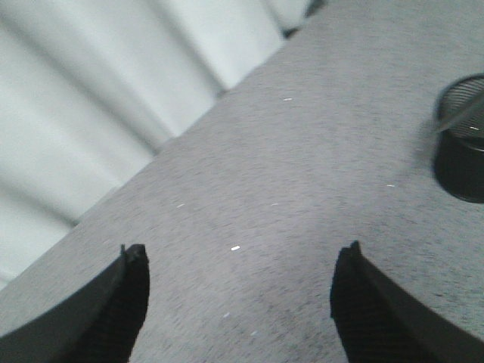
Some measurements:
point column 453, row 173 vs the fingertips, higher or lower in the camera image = Higher
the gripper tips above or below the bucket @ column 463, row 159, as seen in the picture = Below
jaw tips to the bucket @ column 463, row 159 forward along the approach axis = 219 millimetres
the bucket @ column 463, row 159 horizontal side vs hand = Right
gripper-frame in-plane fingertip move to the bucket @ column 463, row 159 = Right by 202 millimetres, down by 41 millimetres
